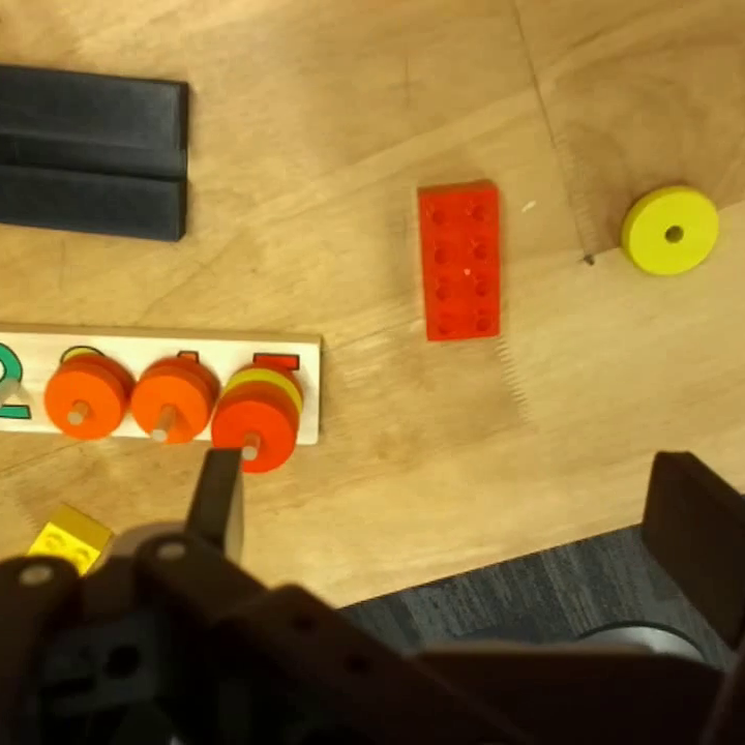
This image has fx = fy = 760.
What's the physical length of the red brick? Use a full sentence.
Taking its longest dimension, the red brick measures about 2.6 inches.
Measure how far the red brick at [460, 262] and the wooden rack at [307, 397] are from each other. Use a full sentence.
The distance from the red brick to the wooden rack is 3.7 inches.
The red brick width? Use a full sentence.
The physical width of the red brick comes out to 1.3 inches.
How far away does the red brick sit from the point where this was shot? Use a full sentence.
The range from the camera to the red brick is 12.3 inches.
